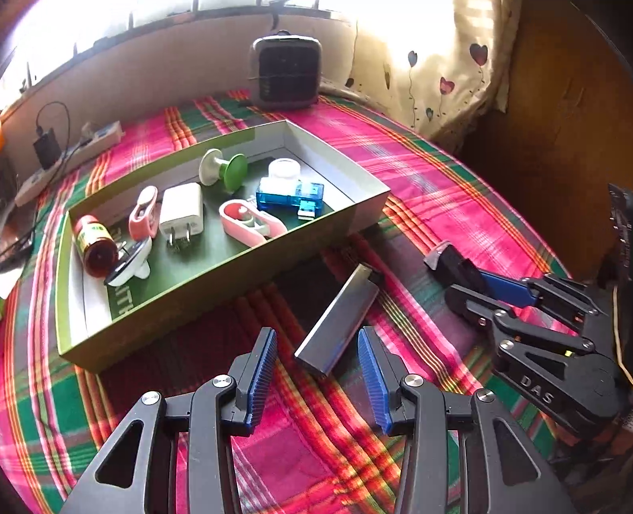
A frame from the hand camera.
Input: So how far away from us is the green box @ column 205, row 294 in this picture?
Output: 12.2 cm.
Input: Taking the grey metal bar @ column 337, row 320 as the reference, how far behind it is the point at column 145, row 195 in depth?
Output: 2.9 cm.
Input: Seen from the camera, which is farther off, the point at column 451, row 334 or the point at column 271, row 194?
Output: The point at column 271, row 194.
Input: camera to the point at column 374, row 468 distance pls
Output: 8.9 cm.
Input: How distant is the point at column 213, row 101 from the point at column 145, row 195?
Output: 34.9 cm.
